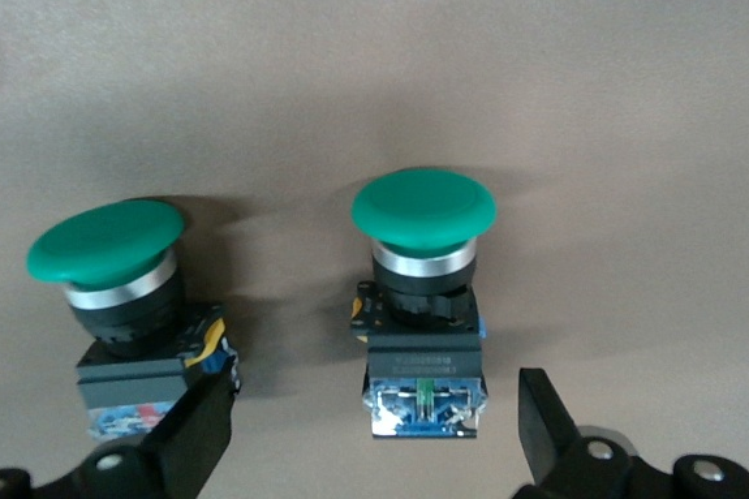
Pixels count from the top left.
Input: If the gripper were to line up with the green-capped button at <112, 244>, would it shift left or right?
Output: left
